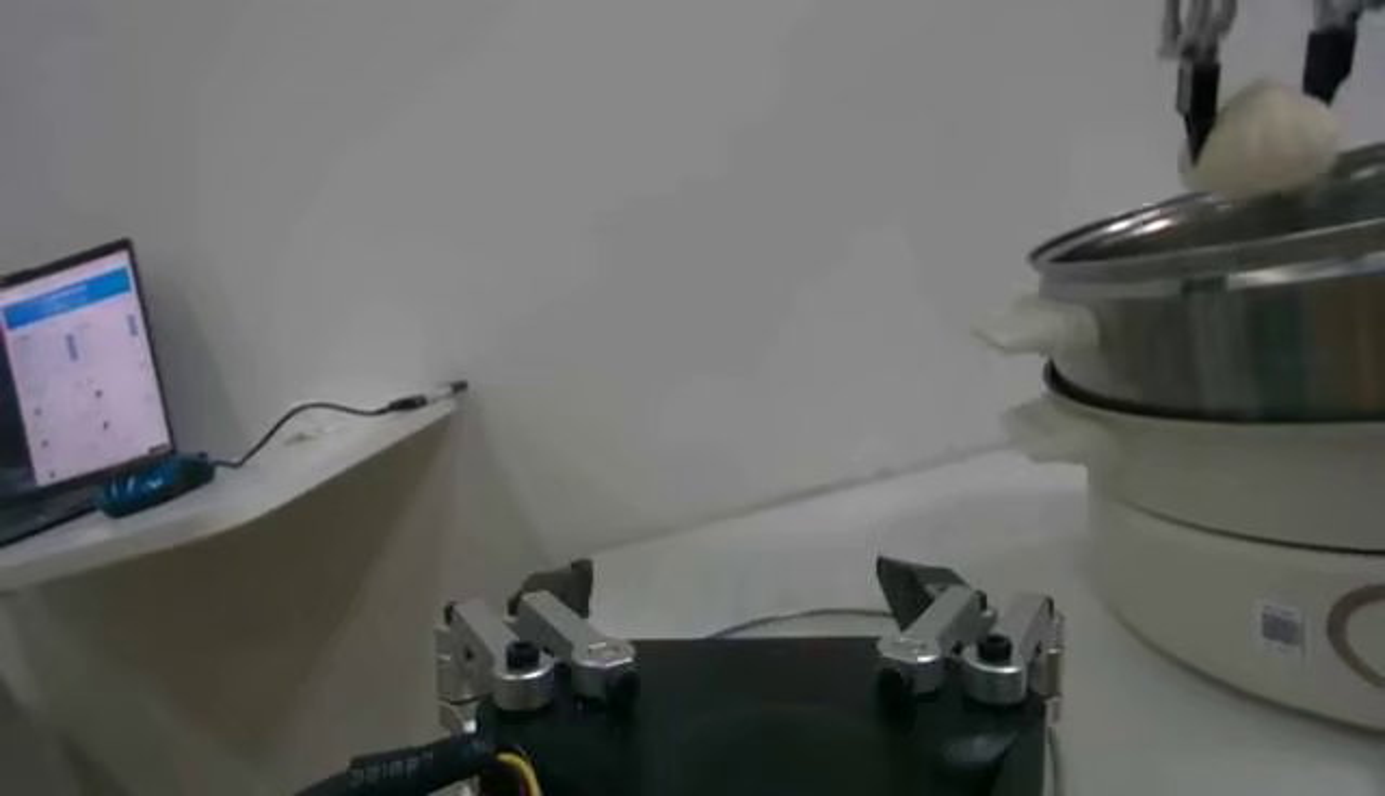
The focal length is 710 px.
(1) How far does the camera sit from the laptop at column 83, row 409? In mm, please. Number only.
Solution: 755
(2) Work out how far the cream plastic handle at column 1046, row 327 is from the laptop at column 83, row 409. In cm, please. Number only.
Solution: 92.8
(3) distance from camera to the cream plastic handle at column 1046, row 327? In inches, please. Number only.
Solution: 13.6
